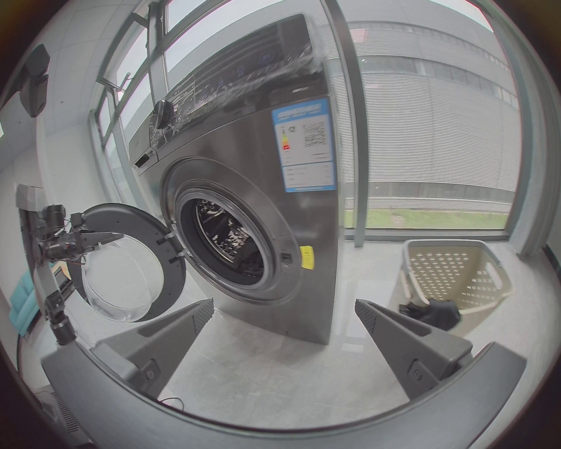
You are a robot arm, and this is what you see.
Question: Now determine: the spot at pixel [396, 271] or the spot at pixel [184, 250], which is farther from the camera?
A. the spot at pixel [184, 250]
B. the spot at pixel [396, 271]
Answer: B. the spot at pixel [396, 271]

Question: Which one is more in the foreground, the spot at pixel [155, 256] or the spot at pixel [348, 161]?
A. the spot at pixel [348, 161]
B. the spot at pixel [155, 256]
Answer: B. the spot at pixel [155, 256]

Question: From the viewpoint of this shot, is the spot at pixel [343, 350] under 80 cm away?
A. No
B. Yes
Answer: B. Yes

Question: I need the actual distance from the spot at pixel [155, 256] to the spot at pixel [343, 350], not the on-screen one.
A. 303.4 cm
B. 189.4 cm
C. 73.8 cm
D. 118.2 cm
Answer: C. 73.8 cm

